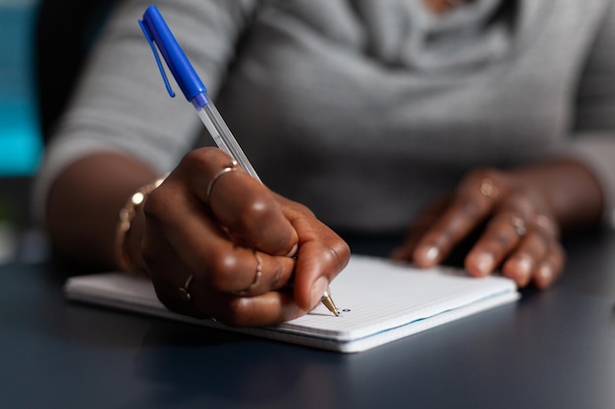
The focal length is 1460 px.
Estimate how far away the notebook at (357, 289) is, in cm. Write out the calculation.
Opposite edges: (109, 306), (506, 278)
Actual span ≈ 18.0 cm
Span in the image = √((506 − 109)² + (306 − 278)²) = 398 px
Distance = focal length × actual span ÷ span in the image = 1460 × 18.0 ÷ 398 = 66.0 cm
